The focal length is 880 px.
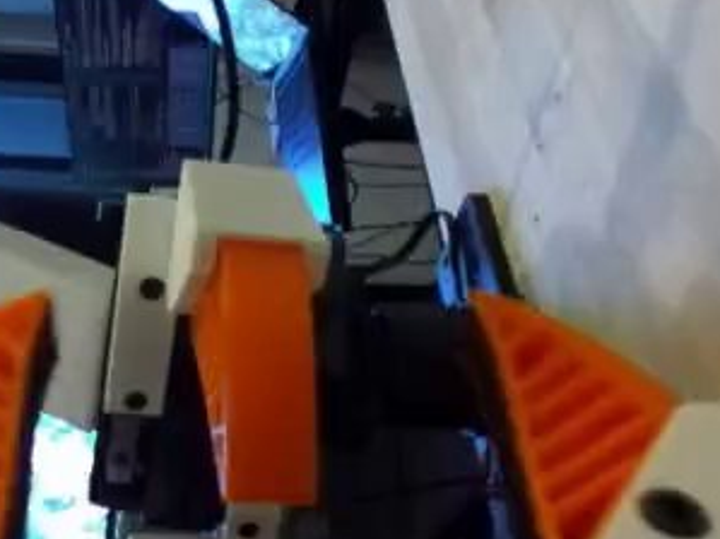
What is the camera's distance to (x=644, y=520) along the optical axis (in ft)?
0.379

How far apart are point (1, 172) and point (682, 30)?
2955 millimetres

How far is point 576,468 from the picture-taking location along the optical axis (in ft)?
0.414

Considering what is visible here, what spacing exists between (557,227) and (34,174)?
2837 mm

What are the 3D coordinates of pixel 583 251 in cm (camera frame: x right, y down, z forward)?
(9.5, -0.8, 39.6)

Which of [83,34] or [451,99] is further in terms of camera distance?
[83,34]

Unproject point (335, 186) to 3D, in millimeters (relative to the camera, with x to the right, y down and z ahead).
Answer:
(-29, -95, 1013)

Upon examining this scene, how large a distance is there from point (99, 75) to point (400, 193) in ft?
3.068

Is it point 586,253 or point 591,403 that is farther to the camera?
point 586,253

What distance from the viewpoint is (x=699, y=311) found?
314 millimetres

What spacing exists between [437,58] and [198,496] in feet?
1.337

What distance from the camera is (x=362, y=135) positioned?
3.596 ft

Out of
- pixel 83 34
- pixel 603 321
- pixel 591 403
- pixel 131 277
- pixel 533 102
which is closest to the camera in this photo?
pixel 591 403

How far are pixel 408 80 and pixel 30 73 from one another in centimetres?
273.1

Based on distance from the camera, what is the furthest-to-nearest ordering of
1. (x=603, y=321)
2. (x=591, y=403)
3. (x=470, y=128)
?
(x=470, y=128), (x=603, y=321), (x=591, y=403)

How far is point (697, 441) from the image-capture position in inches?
5.03

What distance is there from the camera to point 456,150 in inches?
22.35

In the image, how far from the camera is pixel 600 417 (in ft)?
0.445

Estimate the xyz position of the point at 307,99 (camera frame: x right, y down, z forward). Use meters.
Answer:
(-0.067, -0.211, 1.093)

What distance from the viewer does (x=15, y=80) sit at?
3.072 m

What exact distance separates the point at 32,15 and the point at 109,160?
1290mm

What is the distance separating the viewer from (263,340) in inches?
7.79
